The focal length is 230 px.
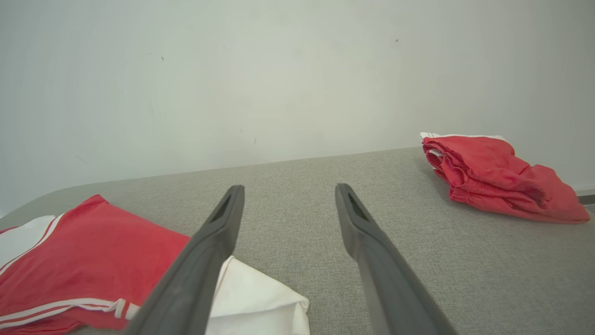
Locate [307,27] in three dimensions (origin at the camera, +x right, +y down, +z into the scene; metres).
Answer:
(0.028, -0.317, 0.515)

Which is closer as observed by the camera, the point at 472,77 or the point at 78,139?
the point at 472,77

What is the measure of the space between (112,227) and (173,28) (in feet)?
1.56

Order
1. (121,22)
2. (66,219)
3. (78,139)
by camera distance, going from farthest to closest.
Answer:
(78,139) → (121,22) → (66,219)

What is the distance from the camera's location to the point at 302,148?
2.115 ft

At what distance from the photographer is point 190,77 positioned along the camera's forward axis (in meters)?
0.57

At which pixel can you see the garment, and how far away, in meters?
(92, 251), 0.249 meters

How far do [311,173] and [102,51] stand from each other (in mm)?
619

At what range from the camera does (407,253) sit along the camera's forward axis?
0.23 m

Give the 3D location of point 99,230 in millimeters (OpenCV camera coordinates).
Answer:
(-245, 80, 277)

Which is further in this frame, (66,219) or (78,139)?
(78,139)

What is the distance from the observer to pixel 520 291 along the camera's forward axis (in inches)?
7.09

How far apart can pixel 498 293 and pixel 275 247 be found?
20.5cm

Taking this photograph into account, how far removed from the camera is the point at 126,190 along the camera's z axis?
44.2cm

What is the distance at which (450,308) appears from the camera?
0.18 meters

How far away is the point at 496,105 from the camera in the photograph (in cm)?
56.3

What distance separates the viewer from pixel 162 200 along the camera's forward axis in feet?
1.25

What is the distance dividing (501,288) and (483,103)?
1.807 ft
